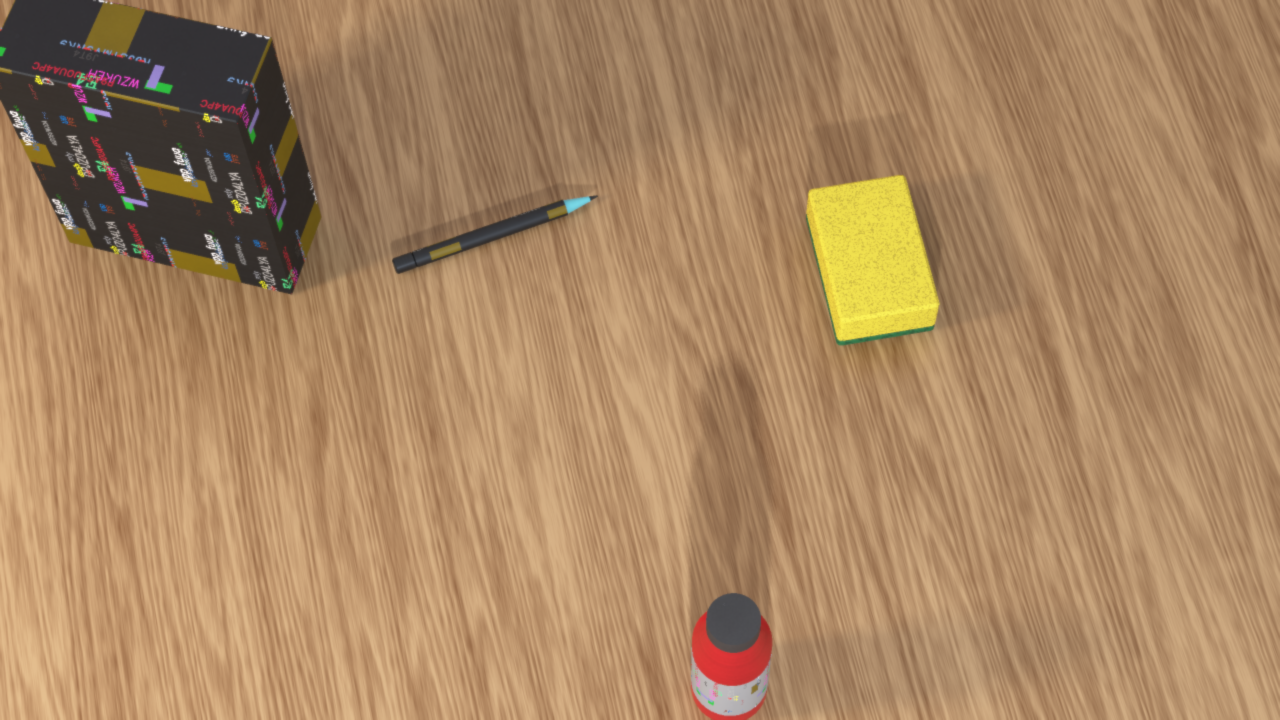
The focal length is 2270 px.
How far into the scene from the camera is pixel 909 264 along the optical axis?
1422 millimetres

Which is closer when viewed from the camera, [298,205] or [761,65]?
[298,205]

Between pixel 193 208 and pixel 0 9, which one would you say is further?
pixel 0 9

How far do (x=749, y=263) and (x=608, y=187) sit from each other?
10.8cm

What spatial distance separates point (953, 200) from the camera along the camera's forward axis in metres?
1.483

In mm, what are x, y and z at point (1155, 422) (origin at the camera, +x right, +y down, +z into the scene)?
(321, 39, 1409)

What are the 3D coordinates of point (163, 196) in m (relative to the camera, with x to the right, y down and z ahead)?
(-0.290, -0.100, 1.381)

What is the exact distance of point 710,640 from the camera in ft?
4.068

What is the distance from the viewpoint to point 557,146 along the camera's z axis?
1505mm

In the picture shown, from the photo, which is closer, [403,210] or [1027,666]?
[1027,666]

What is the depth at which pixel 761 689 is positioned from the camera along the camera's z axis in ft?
4.254

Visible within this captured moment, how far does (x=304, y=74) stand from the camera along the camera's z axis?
1.534 meters

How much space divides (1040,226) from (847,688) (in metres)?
0.342

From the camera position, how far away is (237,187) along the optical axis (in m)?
1.344

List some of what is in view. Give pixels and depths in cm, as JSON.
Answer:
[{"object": "bottle", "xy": [731, 659], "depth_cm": 124.4}, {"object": "box", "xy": [161, 138], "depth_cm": 131.4}]

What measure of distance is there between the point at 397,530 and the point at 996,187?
451mm

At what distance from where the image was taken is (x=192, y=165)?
52.53 inches

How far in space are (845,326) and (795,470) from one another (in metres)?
0.096
